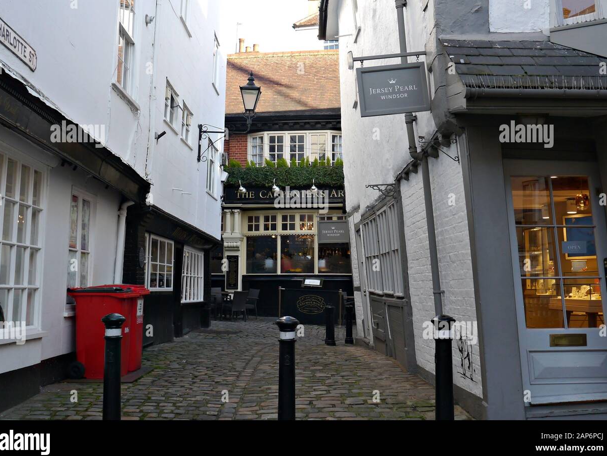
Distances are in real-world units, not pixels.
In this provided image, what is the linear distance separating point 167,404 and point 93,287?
204 cm

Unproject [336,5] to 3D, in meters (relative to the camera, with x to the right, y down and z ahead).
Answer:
(0.85, -5.79, 13.89)

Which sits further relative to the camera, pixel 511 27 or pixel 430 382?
pixel 430 382

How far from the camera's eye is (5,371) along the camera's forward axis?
498 cm

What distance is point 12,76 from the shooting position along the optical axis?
443cm

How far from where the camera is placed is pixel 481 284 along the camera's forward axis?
4.87m

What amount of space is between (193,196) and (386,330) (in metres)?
6.03

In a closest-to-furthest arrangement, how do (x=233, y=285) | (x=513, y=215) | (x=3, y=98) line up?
(x=3, y=98) → (x=513, y=215) → (x=233, y=285)

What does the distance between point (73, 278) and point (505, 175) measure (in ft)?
17.6

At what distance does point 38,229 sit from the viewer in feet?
19.2

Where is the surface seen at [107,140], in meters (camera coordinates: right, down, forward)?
(-2.71, -1.21, 7.40)

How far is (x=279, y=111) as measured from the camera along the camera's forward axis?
831 inches

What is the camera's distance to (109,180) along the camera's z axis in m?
7.16

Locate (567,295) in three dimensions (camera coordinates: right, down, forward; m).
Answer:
(2.54, 0.65, 5.16)

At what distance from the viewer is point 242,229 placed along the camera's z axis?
20.4m

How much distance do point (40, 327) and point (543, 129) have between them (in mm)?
5549

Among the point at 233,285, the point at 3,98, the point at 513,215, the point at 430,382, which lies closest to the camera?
the point at 3,98

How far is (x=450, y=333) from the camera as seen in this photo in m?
4.03

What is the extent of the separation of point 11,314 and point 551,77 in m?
5.53

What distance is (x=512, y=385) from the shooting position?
4735 millimetres
